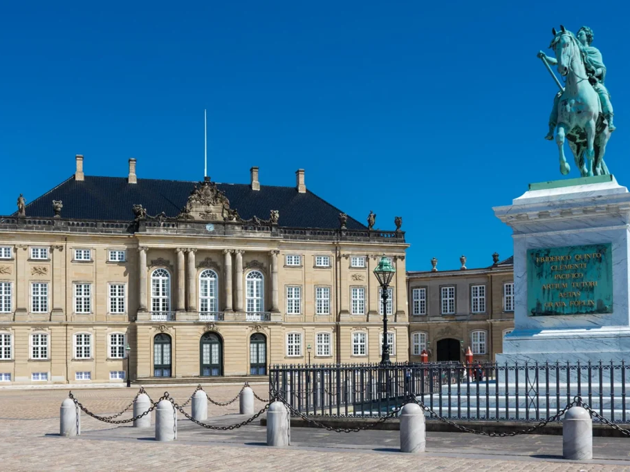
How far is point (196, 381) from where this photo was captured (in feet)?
187

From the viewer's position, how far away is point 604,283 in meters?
16.2

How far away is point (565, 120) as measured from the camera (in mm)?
17569

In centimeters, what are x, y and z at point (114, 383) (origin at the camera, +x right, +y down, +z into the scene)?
(-1249, 917, 5683)

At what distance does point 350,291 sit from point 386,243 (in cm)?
423

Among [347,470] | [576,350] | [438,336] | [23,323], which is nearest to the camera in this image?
[347,470]

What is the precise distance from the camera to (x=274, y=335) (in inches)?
2395

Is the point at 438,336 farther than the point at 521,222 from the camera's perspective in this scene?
Yes

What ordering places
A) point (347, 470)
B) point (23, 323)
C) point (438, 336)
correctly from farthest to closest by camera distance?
point (438, 336) → point (23, 323) → point (347, 470)

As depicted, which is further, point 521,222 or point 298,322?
point 298,322

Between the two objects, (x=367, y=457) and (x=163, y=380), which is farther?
(x=163, y=380)

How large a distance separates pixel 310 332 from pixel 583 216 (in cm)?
4726

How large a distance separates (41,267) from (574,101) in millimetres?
45080

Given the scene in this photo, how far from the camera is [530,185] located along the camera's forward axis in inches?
693

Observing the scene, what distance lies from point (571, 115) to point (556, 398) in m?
5.40

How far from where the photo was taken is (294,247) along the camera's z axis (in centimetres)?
6246

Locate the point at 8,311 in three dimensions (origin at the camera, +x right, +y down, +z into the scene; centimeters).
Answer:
(-1883, 463, 5602)

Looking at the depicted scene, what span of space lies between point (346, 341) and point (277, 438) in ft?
161

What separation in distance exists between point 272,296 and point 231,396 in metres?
23.7

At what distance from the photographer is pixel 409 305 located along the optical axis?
69231mm

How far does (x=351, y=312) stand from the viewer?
209ft

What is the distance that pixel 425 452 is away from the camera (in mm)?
13438

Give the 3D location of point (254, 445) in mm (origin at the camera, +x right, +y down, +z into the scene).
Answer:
(-986, 3396, 14824)
